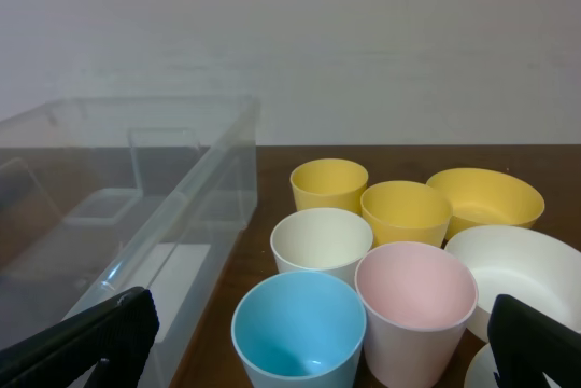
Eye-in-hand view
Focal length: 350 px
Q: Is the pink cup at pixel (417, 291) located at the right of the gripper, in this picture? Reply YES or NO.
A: YES
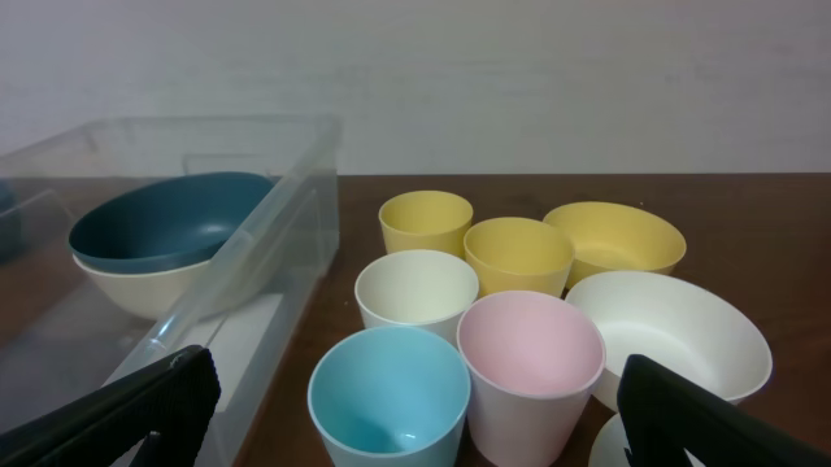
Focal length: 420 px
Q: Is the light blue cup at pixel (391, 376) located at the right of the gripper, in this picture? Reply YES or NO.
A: NO
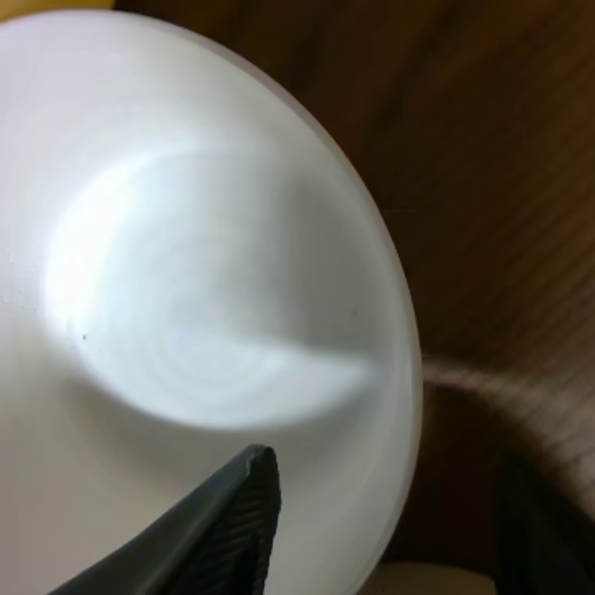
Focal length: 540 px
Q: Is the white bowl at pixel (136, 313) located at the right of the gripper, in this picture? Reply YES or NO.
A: NO
